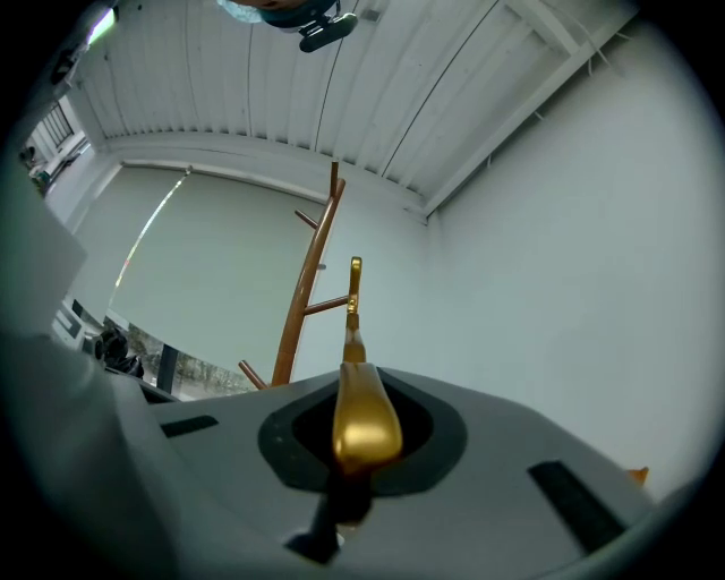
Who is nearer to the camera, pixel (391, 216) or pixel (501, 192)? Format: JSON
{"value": "pixel (501, 192)"}
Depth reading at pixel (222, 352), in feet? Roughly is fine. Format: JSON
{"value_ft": 3}
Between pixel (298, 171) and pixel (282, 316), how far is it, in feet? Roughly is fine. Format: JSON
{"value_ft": 4}
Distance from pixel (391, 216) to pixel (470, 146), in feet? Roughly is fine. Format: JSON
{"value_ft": 3}
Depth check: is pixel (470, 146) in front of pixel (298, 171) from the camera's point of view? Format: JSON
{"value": true}
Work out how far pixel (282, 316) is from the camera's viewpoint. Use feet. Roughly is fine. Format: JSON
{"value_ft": 4}
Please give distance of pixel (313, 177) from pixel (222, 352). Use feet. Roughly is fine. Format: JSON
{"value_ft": 6}
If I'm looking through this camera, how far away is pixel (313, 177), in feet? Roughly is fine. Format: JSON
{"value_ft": 5}
